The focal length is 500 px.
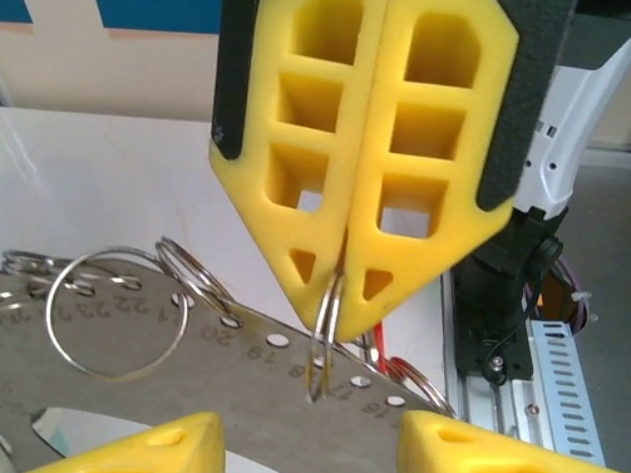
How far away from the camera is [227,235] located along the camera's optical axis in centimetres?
59.6

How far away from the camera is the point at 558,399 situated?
0.452 metres

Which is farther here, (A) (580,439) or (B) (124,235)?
(B) (124,235)

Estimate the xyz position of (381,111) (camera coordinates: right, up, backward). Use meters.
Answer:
(0.010, 0.019, -0.077)

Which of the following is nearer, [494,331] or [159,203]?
[494,331]

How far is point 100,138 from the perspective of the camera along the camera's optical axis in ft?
2.416

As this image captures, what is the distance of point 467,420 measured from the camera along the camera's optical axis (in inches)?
17.29

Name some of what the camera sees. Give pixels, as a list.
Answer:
- split ring (325,335)
- keyring (185,319)

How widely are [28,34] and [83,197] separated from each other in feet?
0.983

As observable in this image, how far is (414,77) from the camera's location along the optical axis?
0.086 metres

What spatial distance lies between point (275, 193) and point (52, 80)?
85.4cm

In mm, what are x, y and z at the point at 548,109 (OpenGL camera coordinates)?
(174, 94, -373)

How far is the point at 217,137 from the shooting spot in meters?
0.083

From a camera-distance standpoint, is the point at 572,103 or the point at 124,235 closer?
the point at 572,103

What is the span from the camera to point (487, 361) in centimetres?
46.8

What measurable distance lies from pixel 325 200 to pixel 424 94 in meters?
0.022

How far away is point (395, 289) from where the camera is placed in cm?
8.4

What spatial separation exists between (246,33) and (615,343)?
0.543 m
